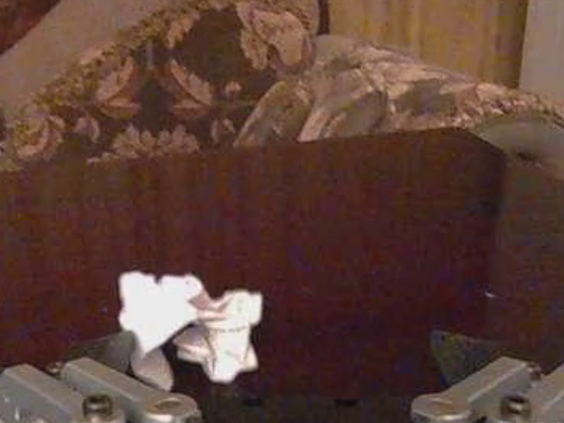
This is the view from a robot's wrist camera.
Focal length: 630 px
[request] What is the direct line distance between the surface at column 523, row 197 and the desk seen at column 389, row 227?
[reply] 9.8 centimetres
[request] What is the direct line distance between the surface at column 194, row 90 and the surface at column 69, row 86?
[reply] 26.8 centimetres
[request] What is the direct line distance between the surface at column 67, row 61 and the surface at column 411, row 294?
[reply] 135.6 centimetres
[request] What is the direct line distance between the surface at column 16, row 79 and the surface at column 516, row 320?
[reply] 143.8 centimetres
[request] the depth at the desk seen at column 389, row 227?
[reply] 36.9 centimetres
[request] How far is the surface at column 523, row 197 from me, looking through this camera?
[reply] 40.2 centimetres
